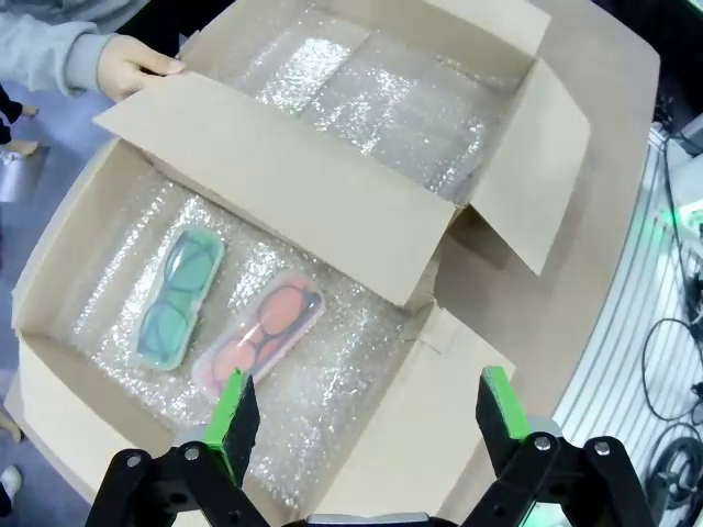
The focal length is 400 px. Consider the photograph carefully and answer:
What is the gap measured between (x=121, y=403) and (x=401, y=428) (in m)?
0.30

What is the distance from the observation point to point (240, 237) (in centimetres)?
44.0

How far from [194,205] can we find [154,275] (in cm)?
9.5

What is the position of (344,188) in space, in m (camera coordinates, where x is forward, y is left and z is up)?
(0.347, 0.006, 0.072)

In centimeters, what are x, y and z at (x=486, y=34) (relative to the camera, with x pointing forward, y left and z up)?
(42.3, -17.0, 29.7)

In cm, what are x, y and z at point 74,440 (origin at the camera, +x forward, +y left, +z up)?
(31.7, 28.8, -17.8)

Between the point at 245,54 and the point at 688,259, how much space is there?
90.2cm

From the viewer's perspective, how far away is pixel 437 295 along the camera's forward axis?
437mm

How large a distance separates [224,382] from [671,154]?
974 millimetres

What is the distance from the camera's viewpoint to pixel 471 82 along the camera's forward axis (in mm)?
499

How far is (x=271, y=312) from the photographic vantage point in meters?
0.42

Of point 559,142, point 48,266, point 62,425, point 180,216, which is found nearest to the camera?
point 62,425

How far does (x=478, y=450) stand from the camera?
399 mm

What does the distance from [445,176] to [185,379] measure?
0.38 m

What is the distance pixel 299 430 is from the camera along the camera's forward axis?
0.40 metres

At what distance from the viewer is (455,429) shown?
12.83 inches

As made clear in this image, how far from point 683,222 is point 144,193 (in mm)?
970

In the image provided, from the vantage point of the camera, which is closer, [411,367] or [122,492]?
[122,492]

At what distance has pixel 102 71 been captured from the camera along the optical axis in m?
0.34

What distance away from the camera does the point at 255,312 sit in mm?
422

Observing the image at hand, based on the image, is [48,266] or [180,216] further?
[180,216]

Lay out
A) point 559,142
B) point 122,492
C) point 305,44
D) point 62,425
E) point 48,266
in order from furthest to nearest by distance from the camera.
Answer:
1. point 305,44
2. point 559,142
3. point 48,266
4. point 62,425
5. point 122,492

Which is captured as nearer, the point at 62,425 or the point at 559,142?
the point at 62,425
